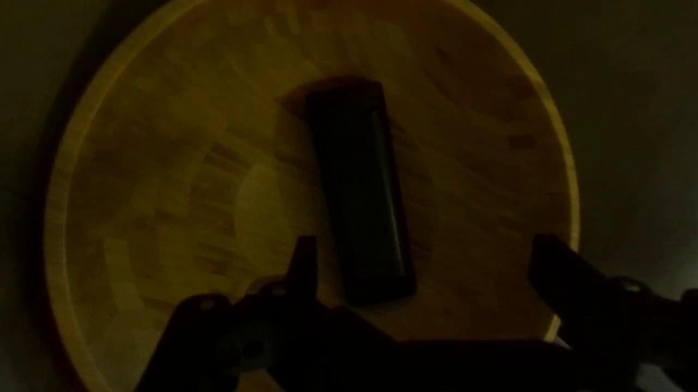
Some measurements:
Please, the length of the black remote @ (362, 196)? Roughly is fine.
17 cm

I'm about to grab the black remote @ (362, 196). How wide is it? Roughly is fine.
5 cm

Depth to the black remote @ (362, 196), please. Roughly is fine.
29 cm

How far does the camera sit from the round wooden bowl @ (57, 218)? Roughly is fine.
17 cm

